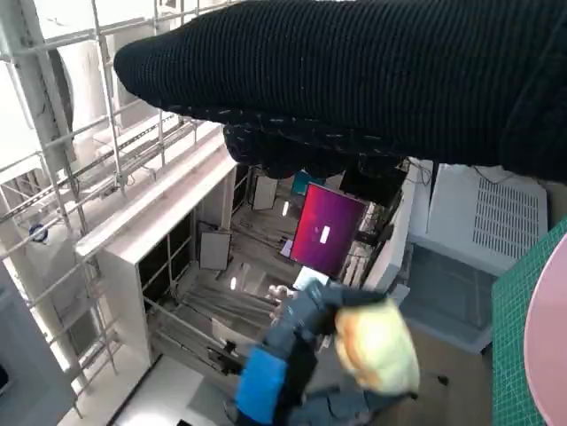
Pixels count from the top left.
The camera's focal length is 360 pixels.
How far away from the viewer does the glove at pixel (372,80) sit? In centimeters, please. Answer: 7.9 cm, roughly.
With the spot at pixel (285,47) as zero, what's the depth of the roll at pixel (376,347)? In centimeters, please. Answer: It's 12.5 cm deeper.
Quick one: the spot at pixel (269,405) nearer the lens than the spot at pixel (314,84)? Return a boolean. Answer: false
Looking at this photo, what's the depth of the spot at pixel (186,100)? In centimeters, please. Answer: Roughly 9.2 cm.
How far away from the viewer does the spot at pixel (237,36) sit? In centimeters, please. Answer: I'd say 8.6 cm.
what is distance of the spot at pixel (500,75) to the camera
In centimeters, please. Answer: That's 7.0 cm.
